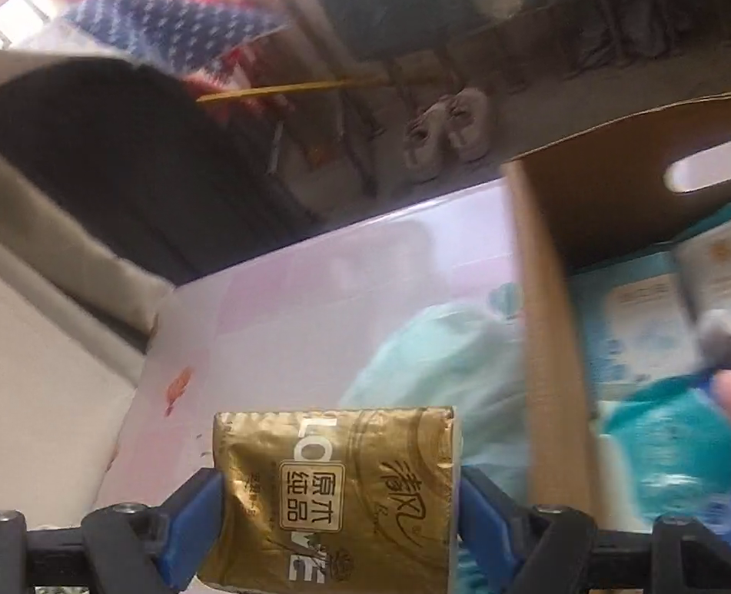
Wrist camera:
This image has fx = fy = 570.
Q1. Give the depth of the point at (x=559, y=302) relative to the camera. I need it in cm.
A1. 34.4 cm

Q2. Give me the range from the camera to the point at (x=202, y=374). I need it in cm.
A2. 62.9 cm

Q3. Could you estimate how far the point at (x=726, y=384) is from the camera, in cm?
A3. 23.9 cm

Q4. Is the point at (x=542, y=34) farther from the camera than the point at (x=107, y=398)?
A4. yep

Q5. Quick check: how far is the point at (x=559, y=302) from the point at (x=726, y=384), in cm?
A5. 12.5 cm

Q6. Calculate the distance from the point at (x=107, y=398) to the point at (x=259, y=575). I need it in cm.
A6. 61.3 cm

